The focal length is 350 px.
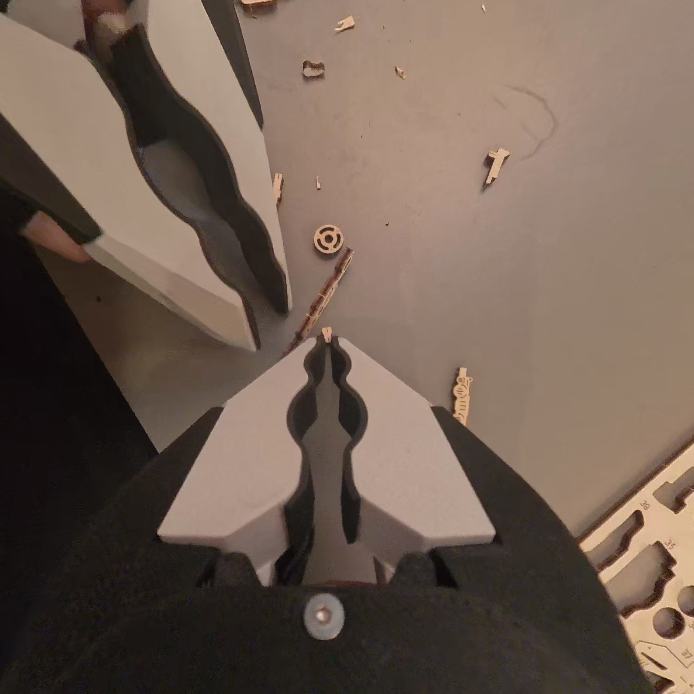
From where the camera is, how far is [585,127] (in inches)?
6.70

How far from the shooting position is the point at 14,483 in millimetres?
145

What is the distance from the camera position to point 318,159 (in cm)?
16.7

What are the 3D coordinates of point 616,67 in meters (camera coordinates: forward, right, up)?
(0.174, 0.118, 0.123)

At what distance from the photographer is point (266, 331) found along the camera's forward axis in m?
0.157

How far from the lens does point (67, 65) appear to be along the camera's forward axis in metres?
0.081

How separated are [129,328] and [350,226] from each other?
0.360 ft

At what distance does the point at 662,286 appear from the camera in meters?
0.162

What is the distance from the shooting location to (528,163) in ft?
0.551

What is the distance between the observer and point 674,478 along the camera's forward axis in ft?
0.485

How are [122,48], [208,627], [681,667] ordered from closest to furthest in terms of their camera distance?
[208,627] < [122,48] < [681,667]

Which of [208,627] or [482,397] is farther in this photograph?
[482,397]

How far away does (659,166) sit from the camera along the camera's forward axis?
0.553 ft

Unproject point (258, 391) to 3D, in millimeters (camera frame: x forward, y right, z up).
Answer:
(98, -26, -13)

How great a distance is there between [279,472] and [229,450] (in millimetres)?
14

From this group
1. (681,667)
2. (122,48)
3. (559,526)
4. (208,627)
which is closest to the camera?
(208,627)

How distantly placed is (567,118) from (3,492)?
302mm

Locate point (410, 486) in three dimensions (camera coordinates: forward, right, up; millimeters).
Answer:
(72, 13, -29)

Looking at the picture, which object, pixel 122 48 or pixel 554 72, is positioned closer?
pixel 122 48

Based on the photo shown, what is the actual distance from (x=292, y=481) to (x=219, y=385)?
0.311 ft

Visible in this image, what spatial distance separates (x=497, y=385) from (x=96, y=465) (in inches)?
7.16

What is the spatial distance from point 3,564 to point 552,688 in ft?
0.700
